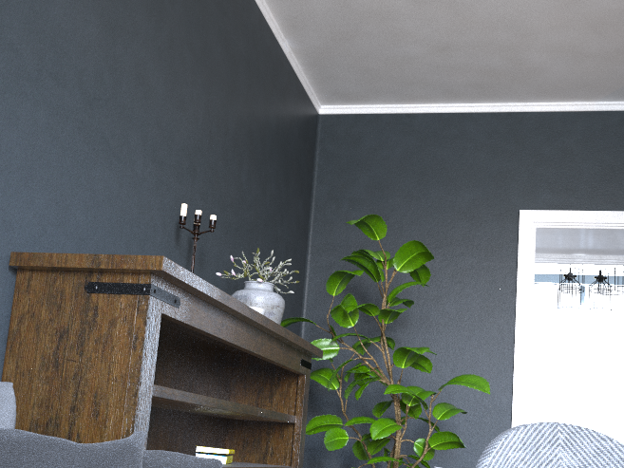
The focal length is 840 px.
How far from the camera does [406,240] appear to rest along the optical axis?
5449 millimetres

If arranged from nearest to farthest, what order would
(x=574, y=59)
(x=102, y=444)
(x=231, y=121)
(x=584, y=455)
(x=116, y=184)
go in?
(x=102, y=444) < (x=584, y=455) < (x=116, y=184) < (x=231, y=121) < (x=574, y=59)

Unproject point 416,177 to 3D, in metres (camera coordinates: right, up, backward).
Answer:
(0.69, 0.36, -5.55)

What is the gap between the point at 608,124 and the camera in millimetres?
5346

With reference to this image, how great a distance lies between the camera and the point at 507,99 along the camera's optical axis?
5455mm

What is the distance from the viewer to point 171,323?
3.21 metres

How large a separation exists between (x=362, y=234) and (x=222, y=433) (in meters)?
2.01

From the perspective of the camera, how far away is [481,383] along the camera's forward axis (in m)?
3.85

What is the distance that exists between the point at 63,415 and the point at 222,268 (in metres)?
1.84

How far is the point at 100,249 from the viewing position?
286 centimetres

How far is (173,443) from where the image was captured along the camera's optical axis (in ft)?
11.0

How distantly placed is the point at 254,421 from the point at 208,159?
1.24 meters

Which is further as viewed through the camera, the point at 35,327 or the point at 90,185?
the point at 90,185

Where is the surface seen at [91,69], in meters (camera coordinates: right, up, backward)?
(-0.72, 0.53, -2.81)

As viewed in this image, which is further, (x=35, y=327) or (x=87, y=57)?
(x=87, y=57)

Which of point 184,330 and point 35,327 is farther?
point 184,330

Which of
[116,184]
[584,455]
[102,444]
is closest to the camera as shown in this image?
[102,444]

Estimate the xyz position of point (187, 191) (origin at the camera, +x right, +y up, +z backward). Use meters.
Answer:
(-0.52, 0.18, -3.60)

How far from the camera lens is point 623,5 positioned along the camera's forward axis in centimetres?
428

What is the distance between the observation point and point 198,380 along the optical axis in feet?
11.8

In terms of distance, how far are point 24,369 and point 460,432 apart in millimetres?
3350

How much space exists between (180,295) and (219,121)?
1668 millimetres

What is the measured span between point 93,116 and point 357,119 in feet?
10.3
